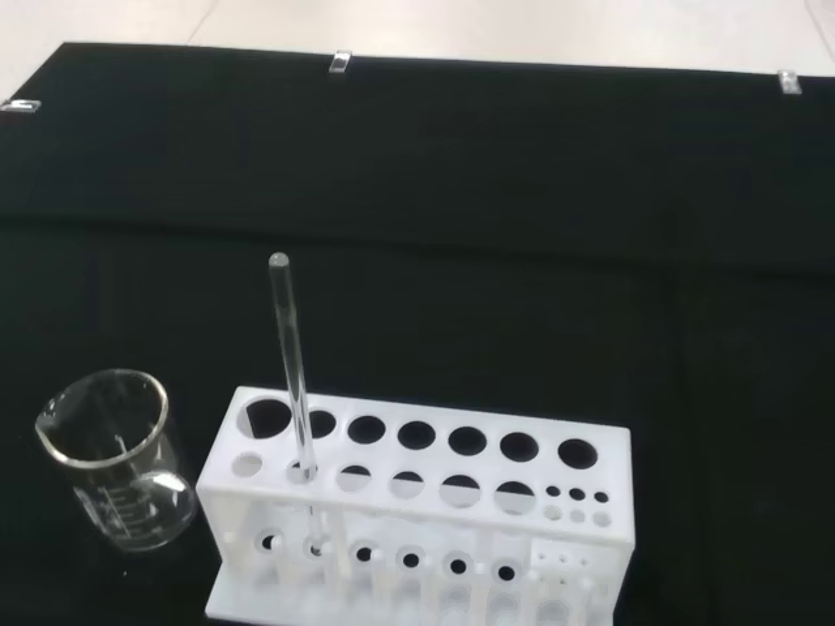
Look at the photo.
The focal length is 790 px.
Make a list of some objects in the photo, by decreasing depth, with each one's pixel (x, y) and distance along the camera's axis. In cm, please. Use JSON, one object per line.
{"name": "glass beaker", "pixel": [110, 431], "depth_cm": 48.1}
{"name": "white test tube rack", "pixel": [410, 514], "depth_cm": 41.0}
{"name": "glass stirring rod", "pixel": [279, 270], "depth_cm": 30.8}

